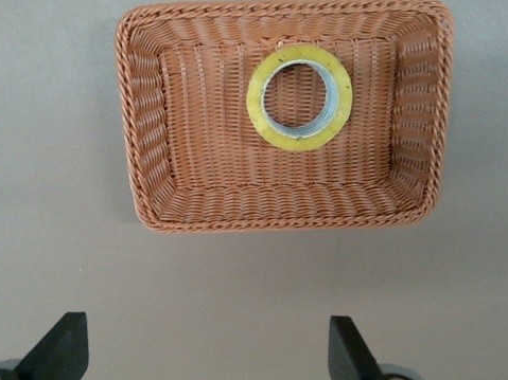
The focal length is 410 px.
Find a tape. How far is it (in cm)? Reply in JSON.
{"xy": [303, 138], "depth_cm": 45.3}
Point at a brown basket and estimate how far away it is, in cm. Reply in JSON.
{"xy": [205, 173], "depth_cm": 52.0}
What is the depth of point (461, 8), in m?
0.470
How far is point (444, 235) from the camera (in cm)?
54.7
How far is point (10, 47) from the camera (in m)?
0.478
